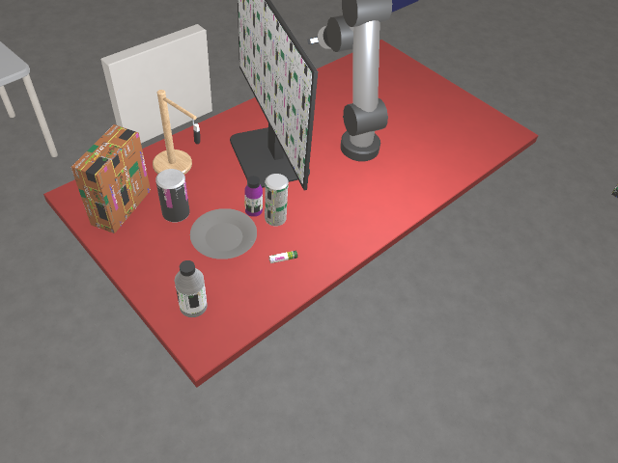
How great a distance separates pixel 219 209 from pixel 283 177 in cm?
19.1

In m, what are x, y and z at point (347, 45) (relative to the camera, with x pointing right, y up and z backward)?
(0.094, 0.458, -1.389)

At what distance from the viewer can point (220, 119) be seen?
1.633 m

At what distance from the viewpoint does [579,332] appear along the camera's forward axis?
2157 millimetres

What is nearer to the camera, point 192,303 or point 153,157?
point 192,303

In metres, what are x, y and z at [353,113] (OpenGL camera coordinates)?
(0.116, 0.306, -1.456)

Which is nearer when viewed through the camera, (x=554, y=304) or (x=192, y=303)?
(x=192, y=303)

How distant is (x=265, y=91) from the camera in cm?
140.8

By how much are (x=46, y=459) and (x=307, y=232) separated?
1115mm

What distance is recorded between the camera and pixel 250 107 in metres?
1.677

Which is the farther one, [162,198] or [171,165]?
[171,165]

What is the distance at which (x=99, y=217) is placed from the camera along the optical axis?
1304 millimetres

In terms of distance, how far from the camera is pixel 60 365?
6.335 feet

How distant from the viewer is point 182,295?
1.139 m

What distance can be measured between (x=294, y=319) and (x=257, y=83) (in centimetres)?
96.8

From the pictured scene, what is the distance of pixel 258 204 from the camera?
136.9 centimetres

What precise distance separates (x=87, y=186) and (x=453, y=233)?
64.79 inches
